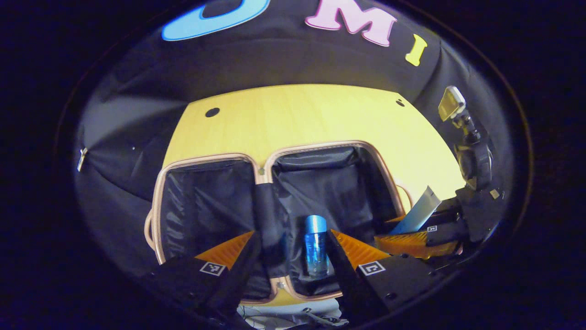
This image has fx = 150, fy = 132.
I need to know: is the suitcase located at (206, 206) nearer the camera than the pale wooden table located at (297, 117) is? Return a boolean.
Answer:
true
which is deeper the spot at pixel (261, 109) or the spot at pixel (325, 204)
Answer in a sentence.
Answer:
Depth comparison of the spot at pixel (261, 109) and the spot at pixel (325, 204): the farther is the spot at pixel (261, 109).
I'd like the distance from the camera to the spot at pixel (192, 148). Answer in mm. Answer in a sentence.
Answer:
The camera sees the spot at pixel (192, 148) at a depth of 337 millimeters.
What depth would a depth sensor at the camera report for the spot at pixel (237, 91) (mm)? Answer in a sentence.
Answer:
The z-distance from the camera to the spot at pixel (237, 91) is 470 millimeters.
Tell me the distance from the viewpoint to the spot at pixel (369, 82). Answer in mm. Answer in a sentence.
Answer:
Seen from the camera, the spot at pixel (369, 82) lies at a depth of 511 millimeters.
Is the spot at pixel (259, 73) set back farther from the camera than the spot at pixel (415, 190)? Return a boolean.
Answer:
true
How far would I have to move to get from the suitcase located at (206, 206) to the pale wooden table located at (297, 117) in a straight line (mm)? Answer in a sentence.
Answer:
The suitcase located at (206, 206) and the pale wooden table located at (297, 117) are 363 millimeters apart.
